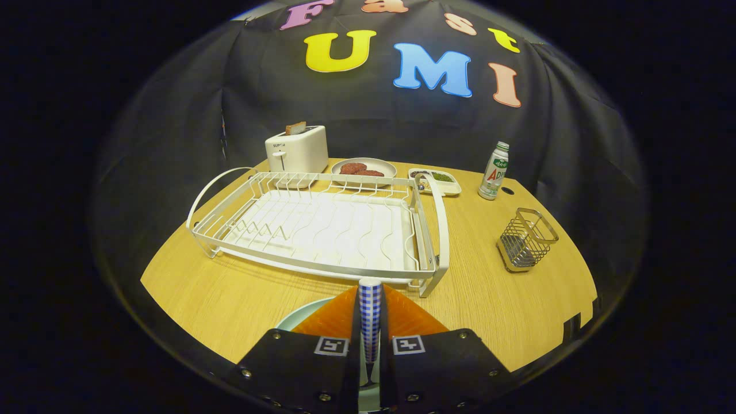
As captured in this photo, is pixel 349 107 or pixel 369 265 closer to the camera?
pixel 369 265

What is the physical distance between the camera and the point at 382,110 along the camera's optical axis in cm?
66.2

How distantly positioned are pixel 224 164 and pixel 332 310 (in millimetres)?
1083

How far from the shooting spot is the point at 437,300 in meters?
0.227

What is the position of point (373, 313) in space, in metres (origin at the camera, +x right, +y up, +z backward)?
(0.000, -0.064, -0.094)

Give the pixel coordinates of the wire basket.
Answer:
(526, 240)

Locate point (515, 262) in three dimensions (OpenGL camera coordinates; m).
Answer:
(0.252, -0.097, -0.252)

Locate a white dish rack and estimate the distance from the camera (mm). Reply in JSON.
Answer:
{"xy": [322, 230], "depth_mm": 347}

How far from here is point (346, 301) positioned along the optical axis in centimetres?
11.3

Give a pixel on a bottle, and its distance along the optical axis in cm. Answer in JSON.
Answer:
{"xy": [494, 171], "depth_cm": 43.6}

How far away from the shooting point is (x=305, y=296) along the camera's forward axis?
0.225 m

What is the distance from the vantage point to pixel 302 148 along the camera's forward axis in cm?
41.2

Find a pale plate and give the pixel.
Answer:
[300, 315]

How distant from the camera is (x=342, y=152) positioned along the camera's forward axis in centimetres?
76.8

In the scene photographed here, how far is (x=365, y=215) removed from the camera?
390 millimetres

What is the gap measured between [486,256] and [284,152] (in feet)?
1.678

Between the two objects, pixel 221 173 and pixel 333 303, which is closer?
pixel 333 303

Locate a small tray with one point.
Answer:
(435,180)

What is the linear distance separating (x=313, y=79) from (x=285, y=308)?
88.4 centimetres

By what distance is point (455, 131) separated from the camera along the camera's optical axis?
69.9cm

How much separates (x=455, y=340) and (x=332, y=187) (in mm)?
477

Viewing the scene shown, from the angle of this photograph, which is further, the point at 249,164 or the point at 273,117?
the point at 249,164

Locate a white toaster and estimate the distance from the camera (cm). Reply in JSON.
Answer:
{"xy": [297, 149], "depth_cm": 40.7}
